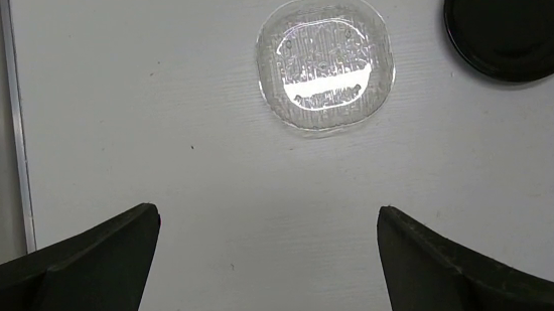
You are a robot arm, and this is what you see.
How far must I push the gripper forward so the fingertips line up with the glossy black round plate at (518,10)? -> 31.4 cm.
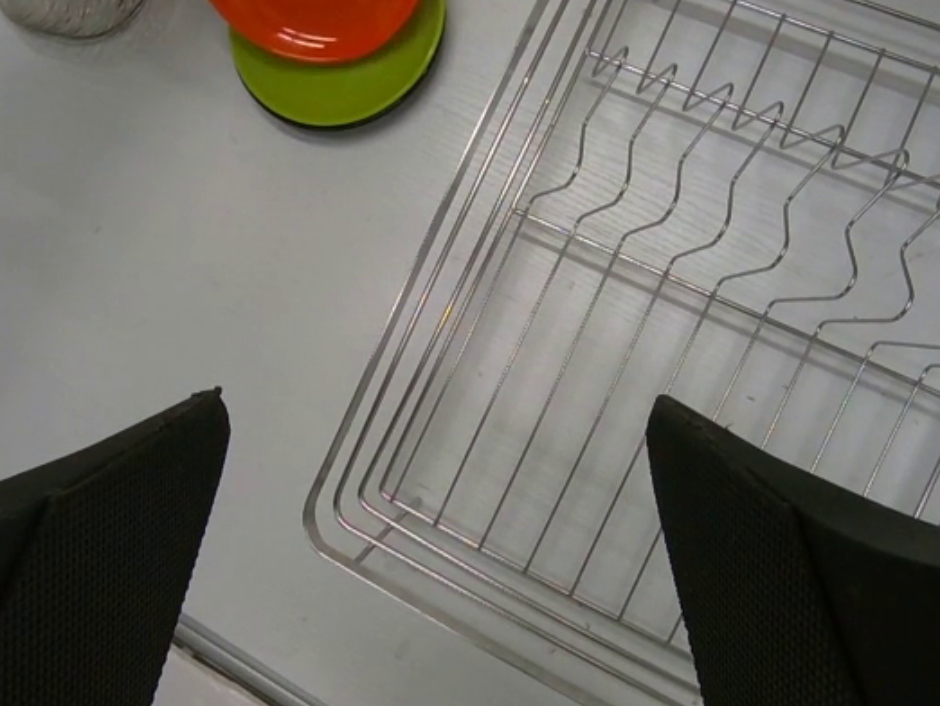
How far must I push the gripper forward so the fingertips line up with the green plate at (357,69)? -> 35.4 cm.
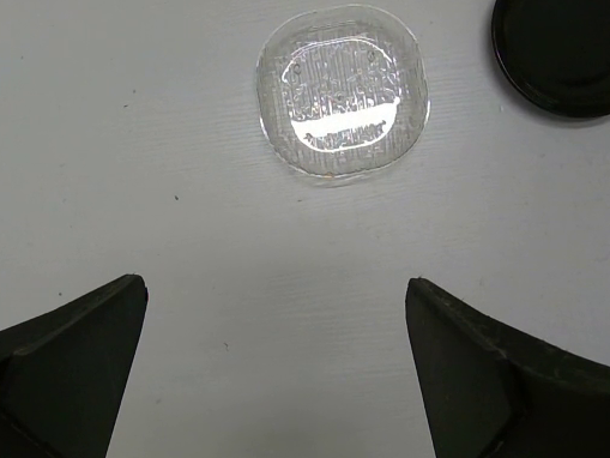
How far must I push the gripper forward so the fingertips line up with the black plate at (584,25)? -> 30.8 cm.
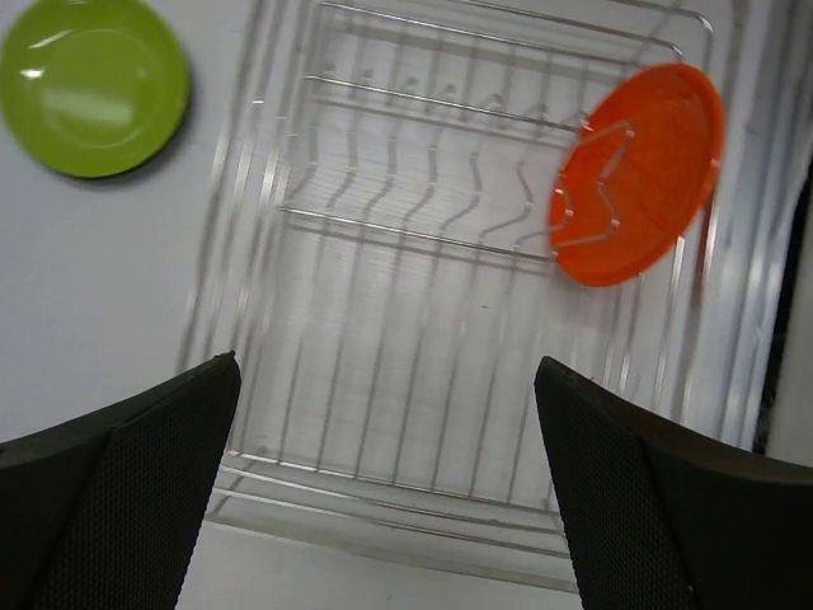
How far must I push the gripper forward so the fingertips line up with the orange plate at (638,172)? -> 19.8 cm.
